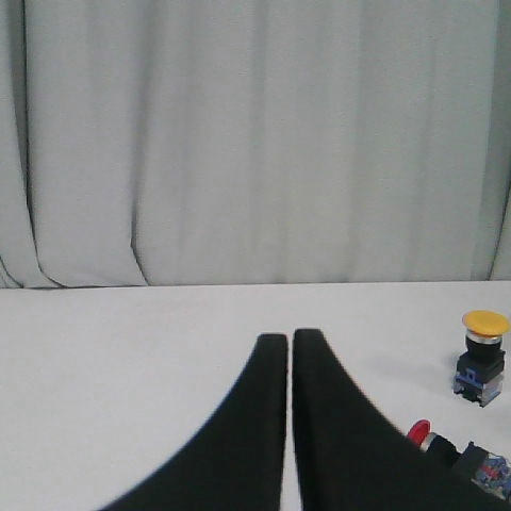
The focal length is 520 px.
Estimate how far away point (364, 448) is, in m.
0.070
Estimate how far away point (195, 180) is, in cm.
62.3
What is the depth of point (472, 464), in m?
0.357
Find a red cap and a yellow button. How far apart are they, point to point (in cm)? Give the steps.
Red cap: at (419, 430), depth: about 38.1 cm
Yellow button: at (488, 324), depth: about 44.8 cm
Difference in the image plane: about 9.9 cm
Depth difference = 44.8 - 38.1 = 6.7 cm
Distance = sqrt(difference in the image plane^2 + depth difference^2) = sqrt(9.9^2 + 6.7^2) = 12.0 cm
